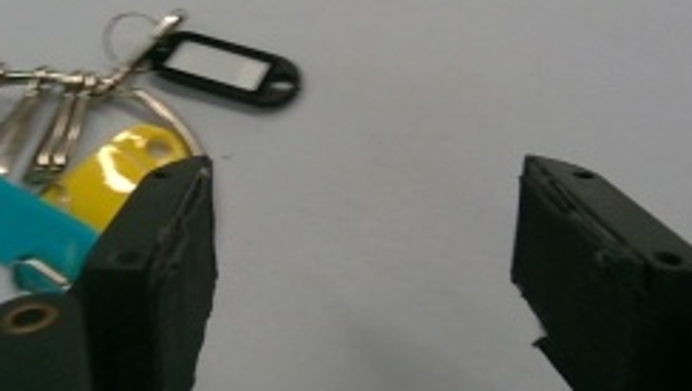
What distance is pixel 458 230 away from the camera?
16.1 centimetres

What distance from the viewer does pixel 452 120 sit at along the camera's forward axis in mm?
179

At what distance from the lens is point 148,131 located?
6.56 inches

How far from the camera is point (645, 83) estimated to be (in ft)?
0.62

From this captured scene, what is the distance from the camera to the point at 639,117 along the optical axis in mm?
182

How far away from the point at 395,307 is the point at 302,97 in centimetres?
6.9

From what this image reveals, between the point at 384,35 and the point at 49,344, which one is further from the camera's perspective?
the point at 384,35

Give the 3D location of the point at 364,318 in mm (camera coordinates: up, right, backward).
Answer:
(-29, 4, -147)

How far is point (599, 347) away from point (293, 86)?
4.84 inches

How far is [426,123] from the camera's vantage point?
17.8 centimetres

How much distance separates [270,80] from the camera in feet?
0.60

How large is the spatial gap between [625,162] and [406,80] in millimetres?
65

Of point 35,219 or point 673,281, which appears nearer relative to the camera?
point 673,281

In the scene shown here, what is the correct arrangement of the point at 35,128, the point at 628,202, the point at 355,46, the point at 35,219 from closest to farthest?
the point at 628,202 → the point at 35,219 → the point at 35,128 → the point at 355,46

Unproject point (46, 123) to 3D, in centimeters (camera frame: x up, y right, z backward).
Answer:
(2.1, -8.5, -17.0)

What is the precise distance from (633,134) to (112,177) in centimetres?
14.5

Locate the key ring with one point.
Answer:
[18, 202]

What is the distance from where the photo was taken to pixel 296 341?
0.472ft
